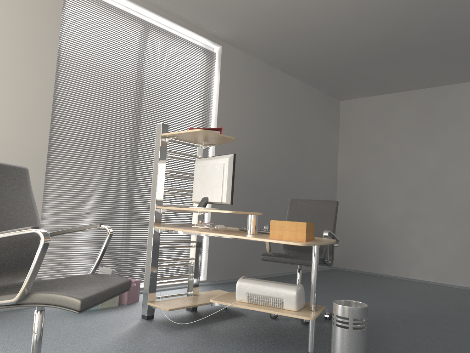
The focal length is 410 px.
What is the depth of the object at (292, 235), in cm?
263.1
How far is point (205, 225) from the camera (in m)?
3.496
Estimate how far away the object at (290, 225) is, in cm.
263.6
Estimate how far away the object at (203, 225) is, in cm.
340.3
